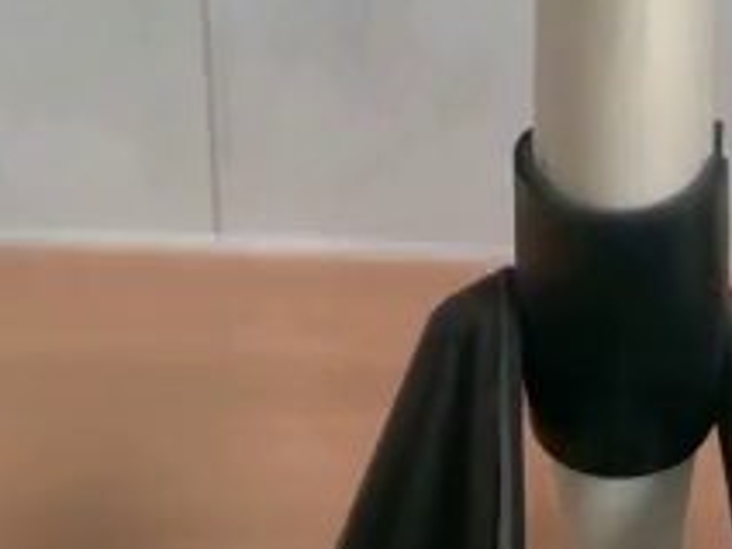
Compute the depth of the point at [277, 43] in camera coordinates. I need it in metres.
0.606 metres
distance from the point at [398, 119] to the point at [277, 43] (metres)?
0.077 metres
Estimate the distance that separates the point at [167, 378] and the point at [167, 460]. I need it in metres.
0.055 metres
